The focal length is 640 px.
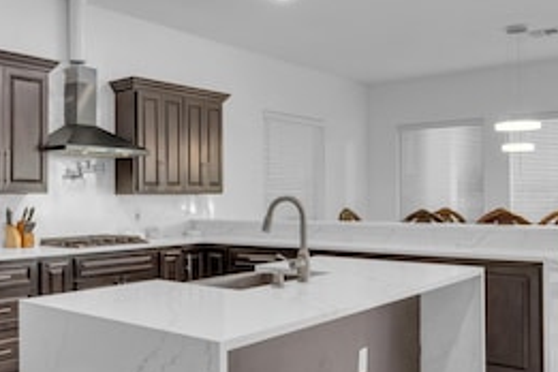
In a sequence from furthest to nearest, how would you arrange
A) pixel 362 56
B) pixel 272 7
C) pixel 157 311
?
1. pixel 362 56
2. pixel 272 7
3. pixel 157 311

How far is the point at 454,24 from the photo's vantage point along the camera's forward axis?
6.62 m

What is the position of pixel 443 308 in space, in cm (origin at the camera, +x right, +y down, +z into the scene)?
(82, 64, 349)

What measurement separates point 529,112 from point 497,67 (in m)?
0.69

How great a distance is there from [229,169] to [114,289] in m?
4.53

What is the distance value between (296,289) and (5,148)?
271 cm

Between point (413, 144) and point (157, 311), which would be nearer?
point (157, 311)

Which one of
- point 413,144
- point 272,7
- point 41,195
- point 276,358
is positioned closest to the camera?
point 276,358

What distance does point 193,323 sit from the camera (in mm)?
1791

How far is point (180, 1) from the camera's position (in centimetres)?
541

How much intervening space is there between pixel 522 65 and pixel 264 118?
3331mm

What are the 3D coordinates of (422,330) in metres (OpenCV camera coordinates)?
(0.72, 0.77, 3.54)

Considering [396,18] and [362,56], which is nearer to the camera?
[396,18]

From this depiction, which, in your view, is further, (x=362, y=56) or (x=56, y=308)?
(x=362, y=56)

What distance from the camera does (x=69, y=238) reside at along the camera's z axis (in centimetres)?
485

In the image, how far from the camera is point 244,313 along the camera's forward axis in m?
1.97

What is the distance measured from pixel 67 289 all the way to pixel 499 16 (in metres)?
4.64

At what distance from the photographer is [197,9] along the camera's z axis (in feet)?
18.7

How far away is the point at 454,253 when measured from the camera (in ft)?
14.3

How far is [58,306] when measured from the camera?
2.00 meters

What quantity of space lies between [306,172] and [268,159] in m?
0.92

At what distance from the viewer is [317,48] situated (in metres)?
7.36

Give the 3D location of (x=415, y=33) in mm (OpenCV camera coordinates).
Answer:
(1321, -1542, 6909)
